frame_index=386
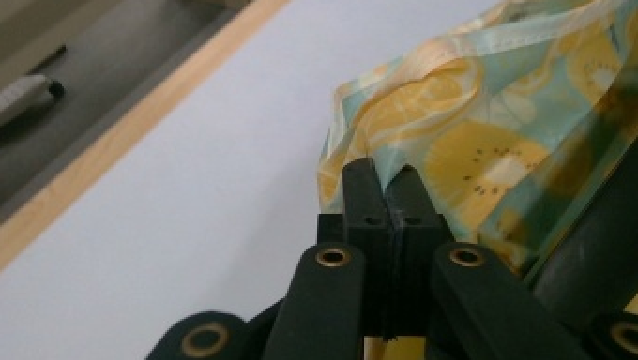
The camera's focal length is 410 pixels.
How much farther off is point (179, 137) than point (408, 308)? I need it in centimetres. About 28.9cm
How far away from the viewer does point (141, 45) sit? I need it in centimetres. About 167.3cm
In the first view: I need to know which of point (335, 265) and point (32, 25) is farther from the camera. Point (32, 25)
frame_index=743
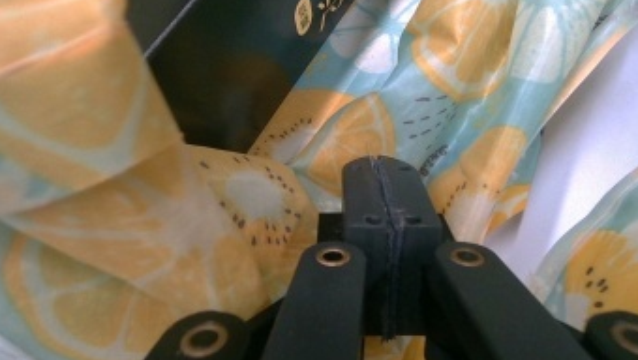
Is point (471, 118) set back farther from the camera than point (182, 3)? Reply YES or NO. YES
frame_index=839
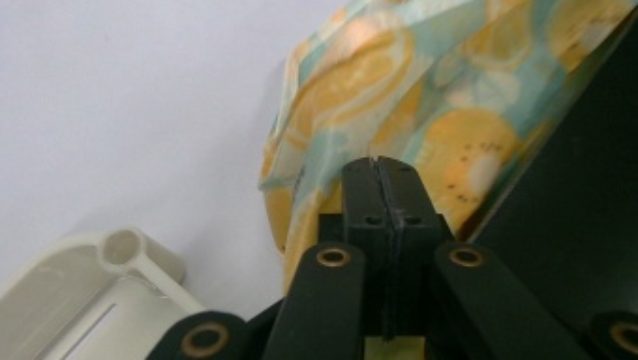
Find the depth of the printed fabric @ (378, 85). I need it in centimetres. About 10.0cm
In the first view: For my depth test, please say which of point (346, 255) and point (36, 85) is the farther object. Point (36, 85)
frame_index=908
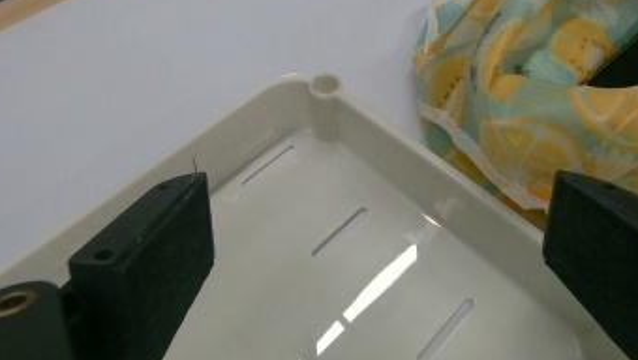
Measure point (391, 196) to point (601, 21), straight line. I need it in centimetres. About 13.3cm
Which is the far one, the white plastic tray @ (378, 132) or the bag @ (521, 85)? The white plastic tray
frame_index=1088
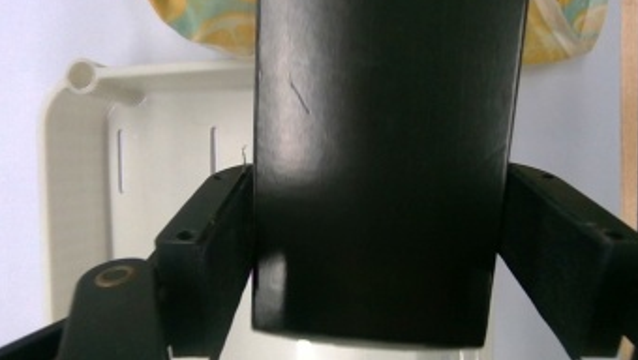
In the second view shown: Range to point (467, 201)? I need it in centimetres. About 9.4cm
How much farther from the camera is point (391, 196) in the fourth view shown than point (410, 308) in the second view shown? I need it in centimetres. 12.4cm
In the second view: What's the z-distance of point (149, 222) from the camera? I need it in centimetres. About 5.9cm
